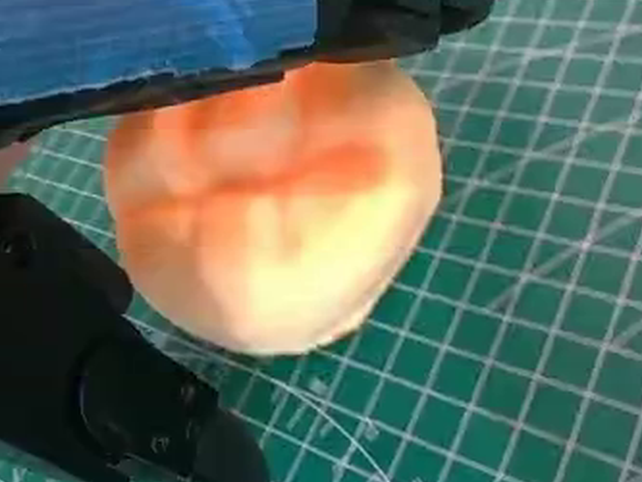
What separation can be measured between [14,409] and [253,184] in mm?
74

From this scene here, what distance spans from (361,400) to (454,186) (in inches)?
2.14

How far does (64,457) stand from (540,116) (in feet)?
0.436

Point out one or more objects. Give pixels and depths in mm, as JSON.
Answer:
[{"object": "bread", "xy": [272, 199], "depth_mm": 145}]

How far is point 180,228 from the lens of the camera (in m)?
0.152

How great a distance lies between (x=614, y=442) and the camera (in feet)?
0.444

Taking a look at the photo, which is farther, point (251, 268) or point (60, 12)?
point (251, 268)

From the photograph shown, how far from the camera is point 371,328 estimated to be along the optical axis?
16.8 centimetres

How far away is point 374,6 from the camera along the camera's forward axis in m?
0.108

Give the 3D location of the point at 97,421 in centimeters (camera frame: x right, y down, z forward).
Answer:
(-2.7, 2.1, 9.1)

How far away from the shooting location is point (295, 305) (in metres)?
0.148

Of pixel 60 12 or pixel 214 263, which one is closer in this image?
pixel 60 12

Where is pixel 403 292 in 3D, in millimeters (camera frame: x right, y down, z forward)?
(18, 11, 169)

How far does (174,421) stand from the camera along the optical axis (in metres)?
0.101

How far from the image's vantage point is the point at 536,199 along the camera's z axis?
6.57 inches

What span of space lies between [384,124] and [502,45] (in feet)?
0.198

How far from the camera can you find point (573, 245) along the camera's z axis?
6.21 inches

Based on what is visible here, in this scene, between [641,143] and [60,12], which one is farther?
[641,143]
